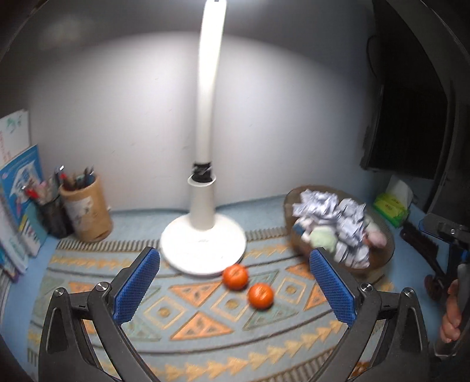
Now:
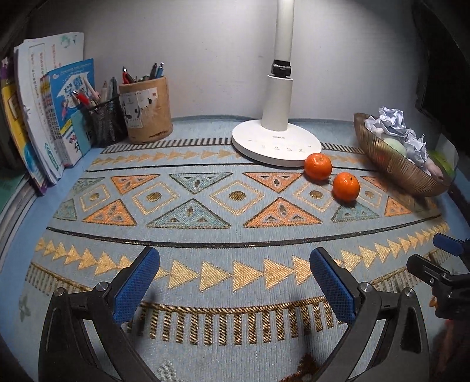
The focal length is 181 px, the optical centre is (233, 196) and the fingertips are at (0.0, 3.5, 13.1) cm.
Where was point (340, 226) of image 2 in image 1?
[251, 332]
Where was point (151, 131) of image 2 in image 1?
[93, 234]
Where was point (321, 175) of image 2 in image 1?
[237, 286]
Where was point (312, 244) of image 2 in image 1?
[224, 350]
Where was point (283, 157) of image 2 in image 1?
[205, 266]
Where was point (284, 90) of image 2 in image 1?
[206, 193]
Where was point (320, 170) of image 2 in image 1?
[235, 283]
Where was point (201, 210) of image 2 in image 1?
[139, 324]
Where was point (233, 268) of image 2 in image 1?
[165, 368]
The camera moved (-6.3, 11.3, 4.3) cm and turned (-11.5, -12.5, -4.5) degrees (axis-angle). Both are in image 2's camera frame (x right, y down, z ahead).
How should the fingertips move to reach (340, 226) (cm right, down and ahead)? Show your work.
Match in image 1: (251, 332)
Lens distortion: too large to triangulate
Depth ≈ 17.5 cm
Right of the camera ≈ 11.9 cm
Down from the camera ≈ 3.3 cm
From the fingertips = (right, down, depth) - fingertips = (11.9, 3.3, 17.5) - (0.0, 3.5, 13.1) = (11.9, -0.2, 4.4) cm
Between the fingers? no
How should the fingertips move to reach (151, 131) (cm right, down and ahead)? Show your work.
Match in image 1: (93, 234)
Lens distortion: too large to triangulate
Depth ≈ 29.0 cm
Right of the camera ≈ -14.9 cm
Down from the camera ≈ -11.9 cm
From the fingertips = (right, down, depth) - fingertips = (-14.9, -11.9, 29.0) - (0.0, 3.5, 13.1) = (-14.9, -15.4, 15.9) cm
Between the fingers? no
